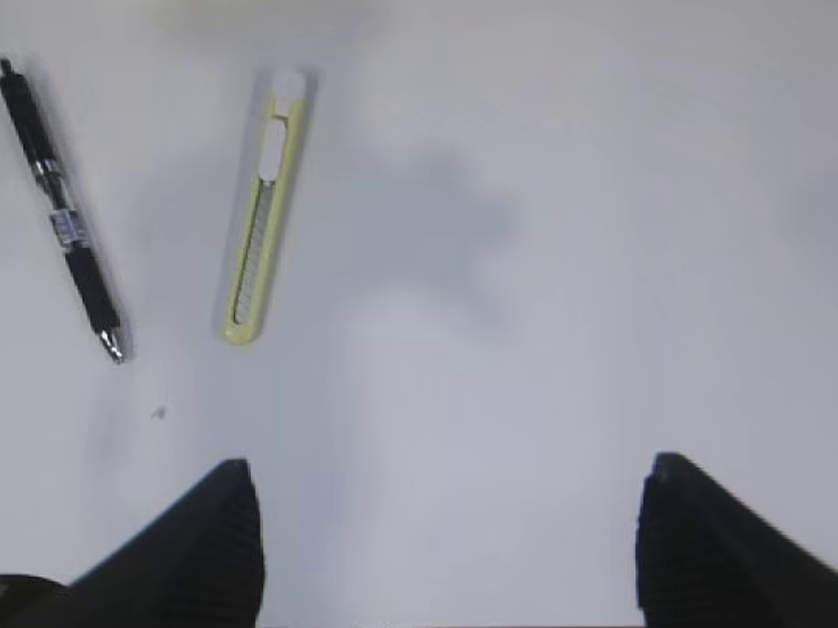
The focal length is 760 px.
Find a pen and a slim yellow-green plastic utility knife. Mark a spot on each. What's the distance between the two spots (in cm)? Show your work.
Pen: at (67, 223), depth ≈ 33.8 cm
Slim yellow-green plastic utility knife: at (282, 125), depth ≈ 34.4 cm
Difference across the image ≈ 10.3 cm
Depth difference = 34.4 - 33.8 = 0.6 cm
Total distance = sqrt(difference across the image^2 + depth difference^2) = sqrt(10.3^2 + 0.6^2) = 10.3 cm
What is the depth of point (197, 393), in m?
0.348
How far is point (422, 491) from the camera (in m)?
0.350
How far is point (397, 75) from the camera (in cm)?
35.9
